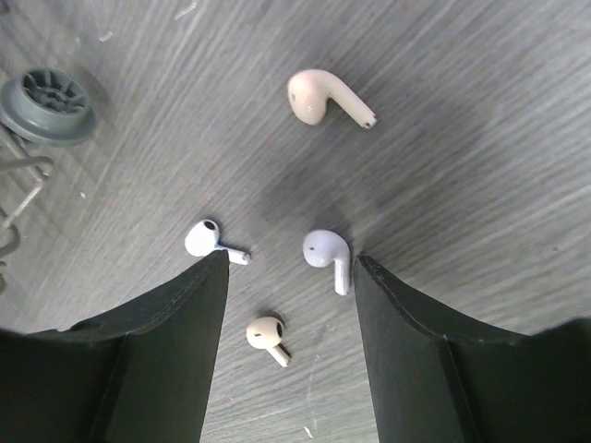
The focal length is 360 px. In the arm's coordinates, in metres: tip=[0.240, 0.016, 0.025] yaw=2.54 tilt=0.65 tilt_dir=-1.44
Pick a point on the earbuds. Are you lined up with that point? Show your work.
Earbuds: at (326, 251)
Spot straight below the gripper: (304, 250)
Offset right in the image ≈ 0.013 m
Offset up in the image ≈ 0.007 m
Image right, in the arm's axes = (cos(yaw), sin(yaw)) = (cos(2.54), sin(2.54)) = (-0.824, 0.566)
Image up, in the arm's axes = (-sin(yaw), cos(yaw)) = (-0.566, -0.824)
Move = offset right * image right + offset up * image up = 0.013 * (-0.824, 0.566) + 0.007 * (-0.566, -0.824) = (-0.015, 0.002) m
Target = tip + move = (0.240, 0.016) + (-0.015, 0.002) = (0.225, 0.018) m
Length of the move = sqrt((-0.015)^2 + 0.002^2) = 0.015 m
Lined up (within 0.02 m)? 0.015 < 0.02, so yes
